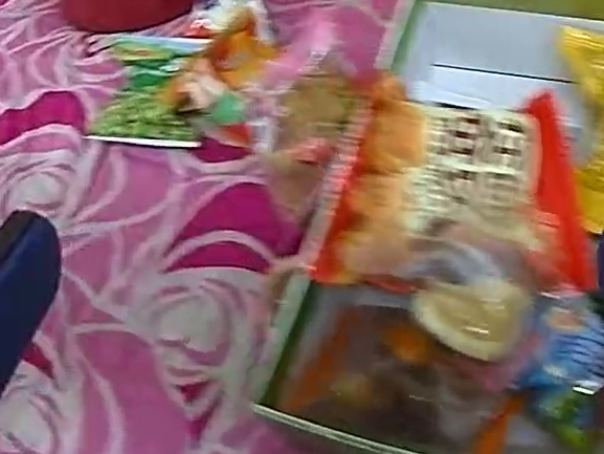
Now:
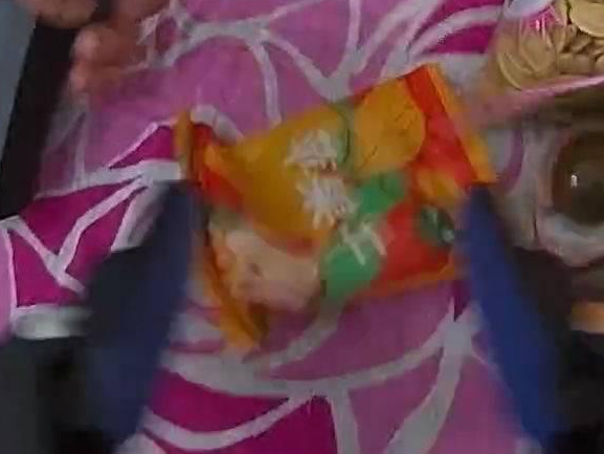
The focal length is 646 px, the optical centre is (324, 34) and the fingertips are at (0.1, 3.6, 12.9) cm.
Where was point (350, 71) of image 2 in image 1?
[114, 290]
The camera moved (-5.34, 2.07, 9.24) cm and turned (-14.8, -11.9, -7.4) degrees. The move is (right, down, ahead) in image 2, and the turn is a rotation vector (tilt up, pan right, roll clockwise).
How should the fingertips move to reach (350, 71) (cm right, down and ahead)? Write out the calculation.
Match in image 1: (114, 290)
Lens distortion: too large to triangulate
Estimated depth ≈ 20.7 cm
Right of the camera = (x - centre x) × depth / focal length = (350 - 324) × 20.7 / 646 = 0.8 cm
Down from the camera = (y - centre y) × depth / focal length = (71 - 34) × 20.7 / 646 = 1.2 cm
Offset = (right, down, depth) - fingertips = (0.8, 1.2, 20.7) - (0.1, 3.6, 12.9) = (0.7, -2.4, 7.8) cm
Is that point where the fingertips would close? no
